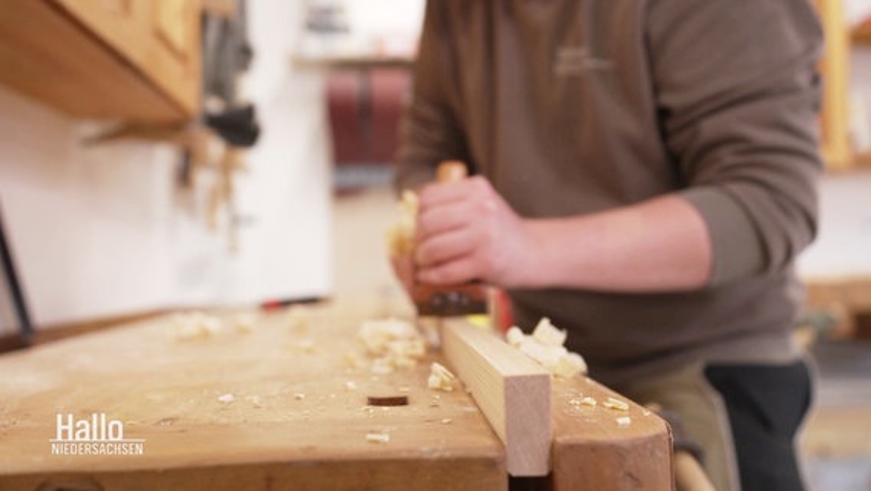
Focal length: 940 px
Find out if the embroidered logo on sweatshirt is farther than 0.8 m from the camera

yes

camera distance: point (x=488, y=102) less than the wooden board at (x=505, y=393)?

no

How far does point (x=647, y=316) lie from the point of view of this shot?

1.28 m

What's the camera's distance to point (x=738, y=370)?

1.25 m

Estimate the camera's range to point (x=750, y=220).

1.11 m

